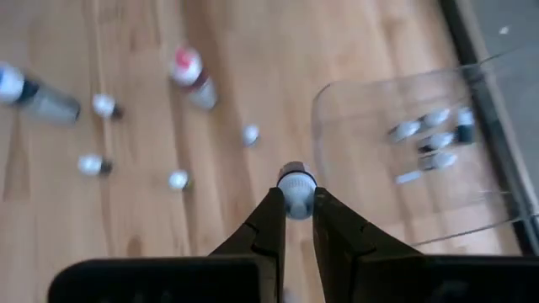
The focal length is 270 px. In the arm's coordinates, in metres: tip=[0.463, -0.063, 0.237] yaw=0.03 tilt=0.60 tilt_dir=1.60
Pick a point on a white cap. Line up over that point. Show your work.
White cap: at (12, 77)
Spot straight below the gripper: (280, 213)
Error right in the picture ≈ -0.262 m
Error up in the picture ≈ 0.127 m
Picture right, in the arm's axes = (cos(yaw), sin(yaw)) = (cos(0.03), sin(0.03)) = (1.000, 0.030)
Picture up, in the arm's axes = (-sin(yaw), cos(yaw)) = (-0.030, 1.000)
Move = error right * picture right + error up * picture up = -0.262 * (1.000, 0.030) + 0.127 * (-0.030, 1.000) = (-0.266, 0.119) m
New position = tip + move = (0.463, -0.063) + (-0.266, 0.119) = (0.197, 0.056) m
Distance to move = sqrt((-0.266)^2 + 0.119^2) = 0.291 m
Already lined up (within 0.02 m)? 0.291 >= 0.02, so no
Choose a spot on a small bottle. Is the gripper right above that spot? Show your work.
Small bottle: at (27, 93)
Spot straight below the gripper: (280, 213)
Error right in the picture ≈ -0.260 m
Error up in the picture ≈ 0.117 m
Picture right, in the arm's axes = (cos(yaw), sin(yaw)) = (cos(0.03), sin(0.03)) = (1.000, 0.030)
Picture up, in the arm's axes = (-sin(yaw), cos(yaw)) = (-0.030, 1.000)
Move = error right * picture right + error up * picture up = -0.260 * (1.000, 0.030) + 0.117 * (-0.030, 1.000) = (-0.264, 0.109) m
New position = tip + move = (0.463, -0.063) + (-0.264, 0.109) = (0.199, 0.046) m
Distance to move = sqrt((-0.264)^2 + 0.109^2) = 0.286 m
Lined up (within 0.02 m)? 0.286 >= 0.02, so no
